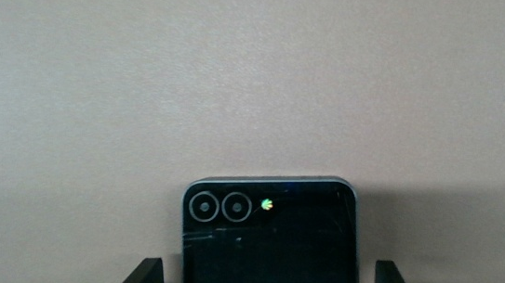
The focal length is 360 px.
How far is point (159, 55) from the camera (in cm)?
16.4
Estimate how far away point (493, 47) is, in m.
0.159
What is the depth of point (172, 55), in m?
0.164
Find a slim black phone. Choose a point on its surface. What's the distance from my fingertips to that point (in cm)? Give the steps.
Where the fingertips would meet: pixel (272, 269), depth ≈ 16.4 cm
Slim black phone: pixel (270, 258), depth ≈ 14.6 cm
Forward = object depth − fingertip depth = 14.6 − 16.4 = -1.8 cm
Right of the fingertips ≈ 0.0 cm
Down from the fingertips ≈ -1.1 cm
Total distance = √(forward² + right² + down²) = √((-1.8)² + 0.0² + (-1.1)²) = 2.1 cm
